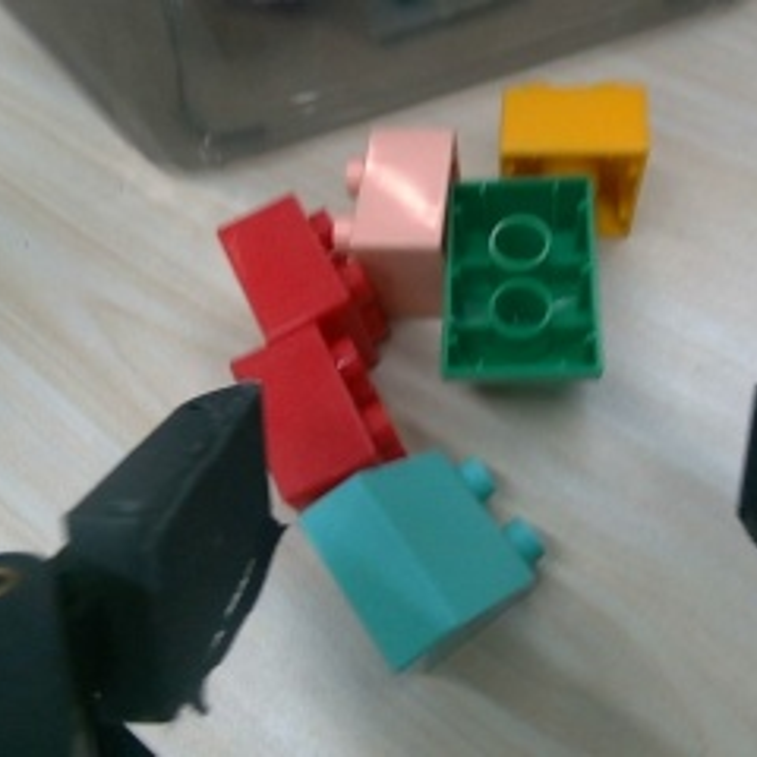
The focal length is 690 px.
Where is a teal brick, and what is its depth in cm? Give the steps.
Location: (417, 556)
Edges: (379, 468), (475, 620)
Apparent span = sqrt((475 - 379)^2 + (620 - 468)^2) = 180 px
Real span ≈ 3.1 cm
Distance = focal length * real span / apparent span = 690 * 3.1 / 180 = 11.9 cm
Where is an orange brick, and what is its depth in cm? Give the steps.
Location: (578, 140)
Edges: (499, 160), (648, 160)
Apparent span = 648 - 499 = 149 px
Real span ≈ 3.2 cm
Distance = focal length * real span / apparent span = 690 * 3.2 / 149 = 14.8 cm
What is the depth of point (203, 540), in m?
0.072
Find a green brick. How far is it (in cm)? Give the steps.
Location: (522, 282)
Edges: (446, 280), (597, 280)
Apparent span = 597 - 446 = 151 px
Real span ≈ 3.2 cm
Distance = focal length * real span / apparent span = 690 * 3.2 / 151 = 14.6 cm
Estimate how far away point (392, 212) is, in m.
0.145
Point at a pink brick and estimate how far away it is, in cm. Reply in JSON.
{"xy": [405, 206], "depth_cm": 14.6}
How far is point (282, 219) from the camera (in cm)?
14.7
